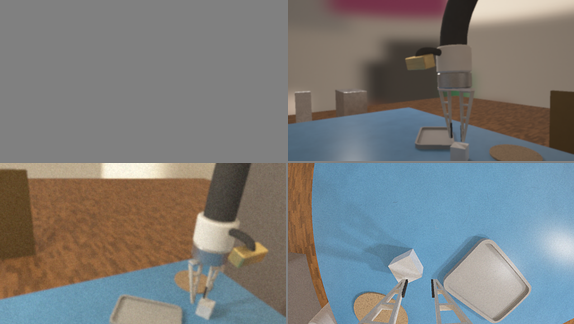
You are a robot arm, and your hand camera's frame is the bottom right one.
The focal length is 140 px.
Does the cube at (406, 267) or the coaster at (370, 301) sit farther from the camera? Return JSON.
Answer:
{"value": "coaster"}
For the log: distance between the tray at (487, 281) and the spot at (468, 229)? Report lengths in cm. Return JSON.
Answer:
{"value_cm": 8.4}
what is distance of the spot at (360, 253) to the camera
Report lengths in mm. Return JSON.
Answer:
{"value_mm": 187}
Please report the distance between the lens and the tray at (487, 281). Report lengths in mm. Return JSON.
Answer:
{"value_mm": 193}
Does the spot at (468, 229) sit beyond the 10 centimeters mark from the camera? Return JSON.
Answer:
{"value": true}
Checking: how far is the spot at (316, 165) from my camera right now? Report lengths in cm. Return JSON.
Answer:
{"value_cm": 15.5}
